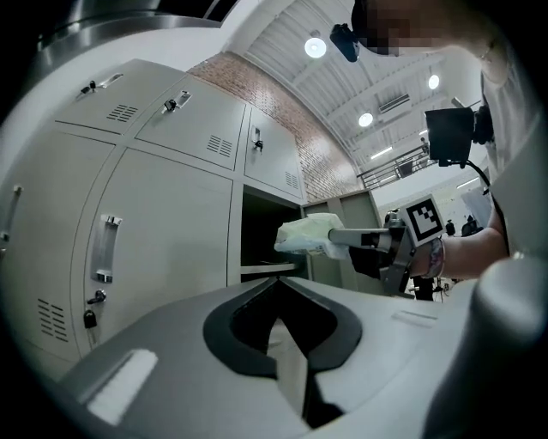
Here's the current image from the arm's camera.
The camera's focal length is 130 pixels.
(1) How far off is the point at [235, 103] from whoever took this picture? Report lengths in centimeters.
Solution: Its depth is about 41.6 centimeters.
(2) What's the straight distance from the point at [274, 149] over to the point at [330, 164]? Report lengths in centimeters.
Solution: Approximately 234.6 centimeters.
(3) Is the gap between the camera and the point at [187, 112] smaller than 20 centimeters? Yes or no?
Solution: No
